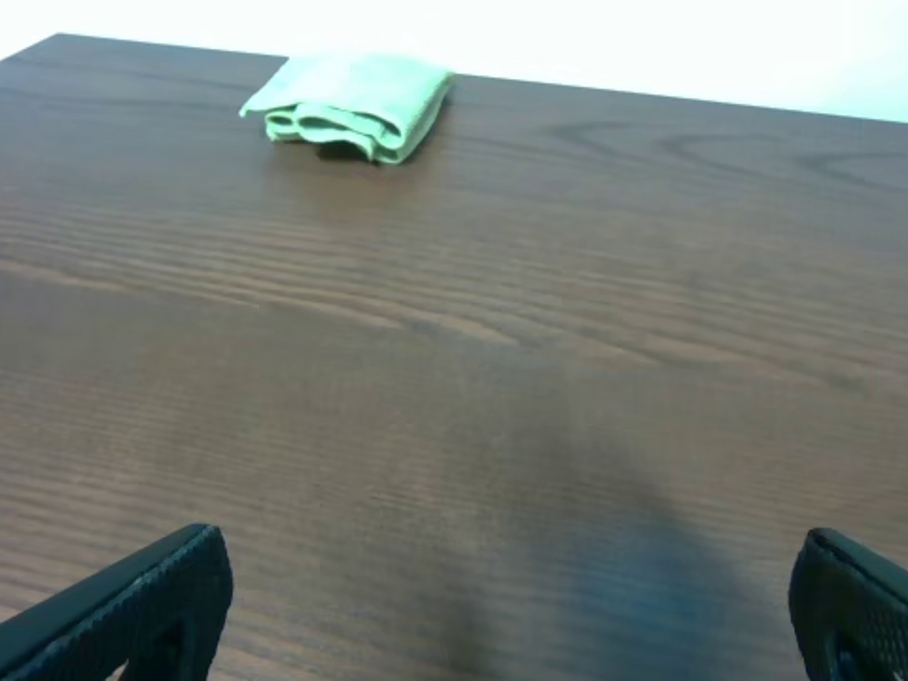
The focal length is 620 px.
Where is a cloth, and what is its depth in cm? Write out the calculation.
Pixel: (360, 101)
Opposite edges: (268, 83), (434, 118)
Span in pixels = √((434 - 268)² + (118 - 83)²) = 170 px
Physical span ≈ 12.8 cm
Distance = focal length · physical span / span in pixels = 620 · 12.8 / 170 = 46.7 cm
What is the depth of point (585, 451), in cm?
27.8
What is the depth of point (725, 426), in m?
0.291
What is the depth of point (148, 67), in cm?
56.0
